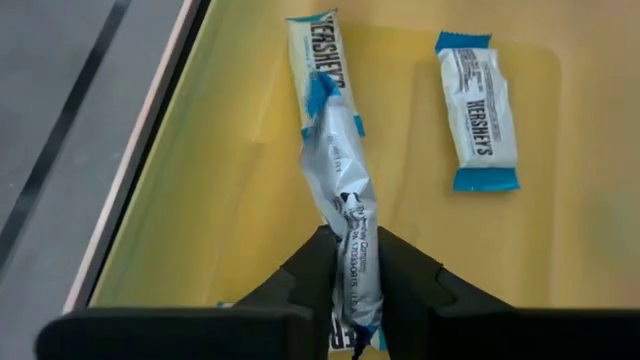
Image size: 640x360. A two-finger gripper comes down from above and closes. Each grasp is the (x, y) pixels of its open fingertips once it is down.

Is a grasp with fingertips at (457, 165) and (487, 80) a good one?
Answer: No

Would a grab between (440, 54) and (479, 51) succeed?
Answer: No

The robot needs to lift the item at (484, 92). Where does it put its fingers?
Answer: [[424, 117], [521, 110]]

